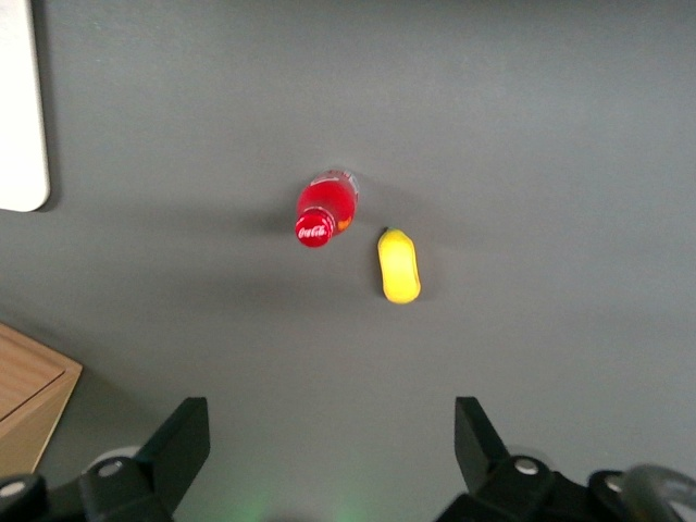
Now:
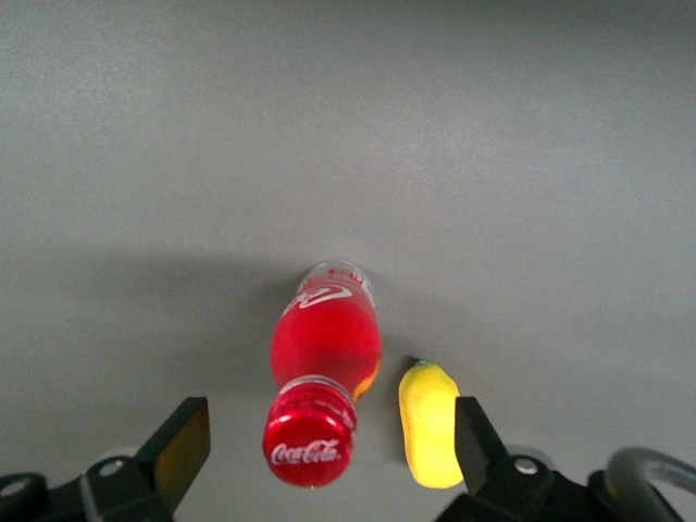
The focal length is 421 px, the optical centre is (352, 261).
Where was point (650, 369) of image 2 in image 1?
[541, 234]
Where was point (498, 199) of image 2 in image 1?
[438, 124]
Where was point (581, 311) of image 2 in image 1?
[494, 196]
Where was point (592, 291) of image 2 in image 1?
[501, 183]
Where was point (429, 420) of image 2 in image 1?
[391, 259]
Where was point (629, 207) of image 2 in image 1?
[524, 126]
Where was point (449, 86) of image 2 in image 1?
[404, 50]
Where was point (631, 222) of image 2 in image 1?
[526, 136]
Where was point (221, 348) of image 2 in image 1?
[268, 224]
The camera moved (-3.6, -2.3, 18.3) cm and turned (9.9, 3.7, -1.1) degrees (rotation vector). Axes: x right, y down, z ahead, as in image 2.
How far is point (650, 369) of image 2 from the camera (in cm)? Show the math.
Match in image 1: (541, 234)
Lens distortion: small
Without the rotation = (541, 234) rotated by (-9.9, -3.7, 1.1) degrees = (510, 310)
Disparity in x = 510 - 650 = -140 px
Pixels from centre = 510 - 352 = 158 px
Depth = (focal length × move right - pixels from centre × move ahead) / disparity = (421 × (-3.6) - 158 × 18.3) / (-140) = (-1515.6 - 2891.4) / (-140) = -4407 / (-140) = 31.5 cm
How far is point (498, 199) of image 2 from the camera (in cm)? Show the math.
Match in image 1: (438, 124)
Lens distortion: small
Without the rotation = (438, 124) rotated by (-9.9, -3.7, 1.1) degrees = (409, 203)
Disparity in x = 409 - 498 = -89 px
Pixels from centre = 409 - 352 = 57 px
Depth = (focal length × move right - pixels from centre × move ahead) / disparity = (421 × (-3.6) - 57 × 18.3) / (-89) = (-1515.6 - 1043.1) / (-89) = -2558.7 / (-89) = 28.7 cm
